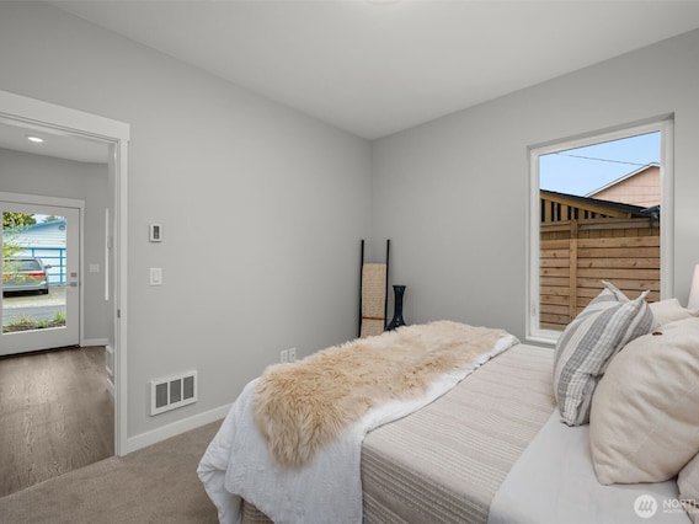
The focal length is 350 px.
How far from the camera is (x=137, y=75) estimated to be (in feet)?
7.57

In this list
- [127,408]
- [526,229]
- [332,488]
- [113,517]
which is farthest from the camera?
[526,229]

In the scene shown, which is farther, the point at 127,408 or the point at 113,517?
the point at 127,408

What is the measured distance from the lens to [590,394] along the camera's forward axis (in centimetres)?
114

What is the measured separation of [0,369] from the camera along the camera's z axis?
155 inches

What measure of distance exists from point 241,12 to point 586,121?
8.12ft

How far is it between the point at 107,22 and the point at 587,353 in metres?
3.05

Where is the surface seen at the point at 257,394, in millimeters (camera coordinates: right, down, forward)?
(-369, 535, 1402)

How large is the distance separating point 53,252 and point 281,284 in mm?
3985

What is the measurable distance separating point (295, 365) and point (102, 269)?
16.2ft

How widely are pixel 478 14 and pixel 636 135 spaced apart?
149cm

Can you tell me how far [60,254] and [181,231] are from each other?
12.5ft

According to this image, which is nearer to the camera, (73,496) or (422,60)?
(73,496)

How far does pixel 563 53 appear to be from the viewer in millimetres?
2362

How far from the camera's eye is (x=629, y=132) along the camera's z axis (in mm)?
2460

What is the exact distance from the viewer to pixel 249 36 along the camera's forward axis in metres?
2.25

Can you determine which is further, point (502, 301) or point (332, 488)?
point (502, 301)

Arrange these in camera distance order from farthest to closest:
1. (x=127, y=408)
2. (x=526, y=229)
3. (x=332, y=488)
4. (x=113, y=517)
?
(x=526, y=229) → (x=127, y=408) → (x=113, y=517) → (x=332, y=488)

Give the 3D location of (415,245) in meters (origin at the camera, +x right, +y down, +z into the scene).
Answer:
(0.69, -0.17, 3.60)

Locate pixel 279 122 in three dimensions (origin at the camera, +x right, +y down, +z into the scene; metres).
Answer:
(-0.62, -1.26, 3.12)

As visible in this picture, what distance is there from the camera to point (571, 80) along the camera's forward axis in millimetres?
2598

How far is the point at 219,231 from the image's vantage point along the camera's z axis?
107 inches

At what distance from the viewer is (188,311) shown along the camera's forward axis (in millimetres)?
2551
